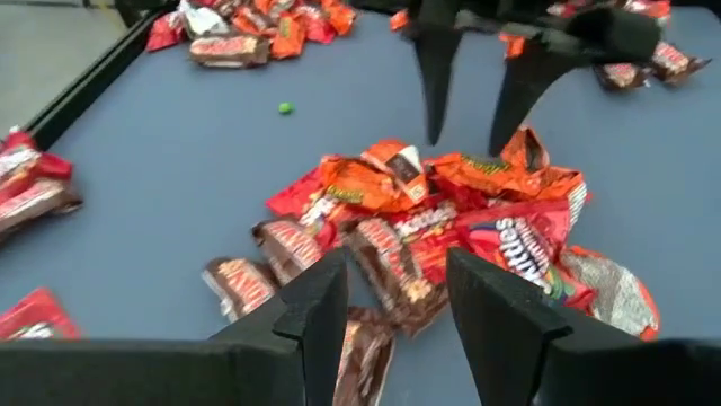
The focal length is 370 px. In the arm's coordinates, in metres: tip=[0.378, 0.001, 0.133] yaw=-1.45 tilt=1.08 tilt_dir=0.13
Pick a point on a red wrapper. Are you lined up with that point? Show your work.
Red wrapper: pixel (36, 320)
Where the gripper would land if lowered vertically: (386, 391)
Gap right in the image ≈ -0.231 m
Gap up in the image ≈ 0.045 m
Image right, in the arm's axes = (cos(yaw), sin(yaw)) = (cos(-1.45), sin(-1.45)) = (0.121, -0.993)
Image up, in the arm's axes = (-sin(yaw), cos(yaw)) = (0.993, 0.121)
Move = gap right · image right + gap up · image up = -0.231 · (0.121, -0.993) + 0.045 · (0.993, 0.121) = (0.017, 0.235) m
New position = tip + move = (0.378, 0.001) + (0.017, 0.235) = (0.395, 0.236) m
Length of the move = √(0.017² + 0.235²) = 0.236 m
Lined up (within 0.02 m)? 0.236 ≥ 0.02, so no
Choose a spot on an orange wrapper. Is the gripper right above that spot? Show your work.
Orange wrapper: pixel (288, 40)
Where the gripper would land if lowered vertically: (386, 391)
Gap right in the image ≈ -0.102 m
Gap up in the image ≈ 0.382 m
Image right, in the arm's axes = (cos(yaw), sin(yaw)) = (cos(-1.45), sin(-1.45)) = (0.121, -0.993)
Image up, in the arm's axes = (-sin(yaw), cos(yaw)) = (0.993, 0.121)
Move = gap right · image right + gap up · image up = -0.102 · (0.121, -0.993) + 0.382 · (0.993, 0.121) = (0.367, 0.148) m
New position = tip + move = (0.378, 0.001) + (0.367, 0.148) = (0.745, 0.149) m
Length of the move = √(0.367² + 0.148²) = 0.396 m
Lined up (within 0.02 m)? 0.396 ≥ 0.02, so no
